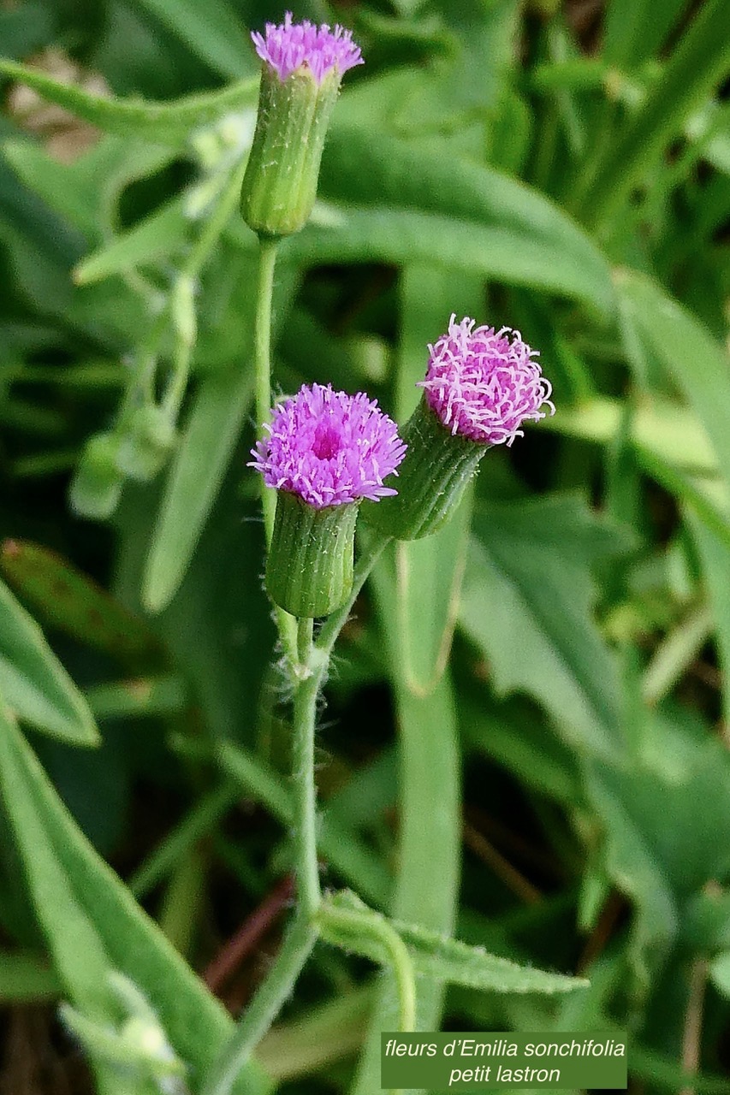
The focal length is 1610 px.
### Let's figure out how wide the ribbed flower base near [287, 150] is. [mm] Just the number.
4

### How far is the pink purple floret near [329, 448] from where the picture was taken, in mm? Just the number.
86

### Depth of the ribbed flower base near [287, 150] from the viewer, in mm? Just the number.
98

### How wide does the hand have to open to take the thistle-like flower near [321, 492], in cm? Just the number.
0.8

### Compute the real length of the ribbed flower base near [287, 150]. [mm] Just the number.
11

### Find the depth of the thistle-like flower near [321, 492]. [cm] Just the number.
8.6

